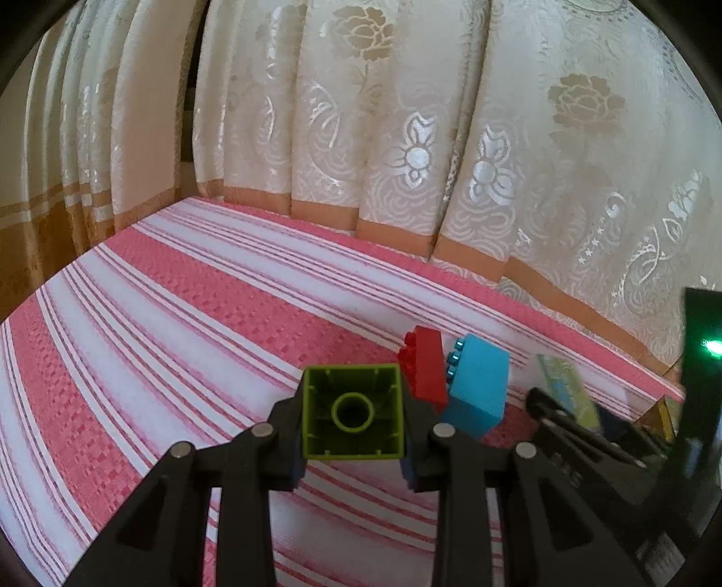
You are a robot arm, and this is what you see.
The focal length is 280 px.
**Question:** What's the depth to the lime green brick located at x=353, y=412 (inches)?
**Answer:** 3.5in

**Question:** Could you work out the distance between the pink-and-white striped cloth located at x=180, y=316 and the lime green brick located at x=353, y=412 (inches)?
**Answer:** 6.7in

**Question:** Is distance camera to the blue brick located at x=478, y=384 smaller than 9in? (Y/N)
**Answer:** Y

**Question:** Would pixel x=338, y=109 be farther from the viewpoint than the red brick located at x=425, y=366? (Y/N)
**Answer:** Y

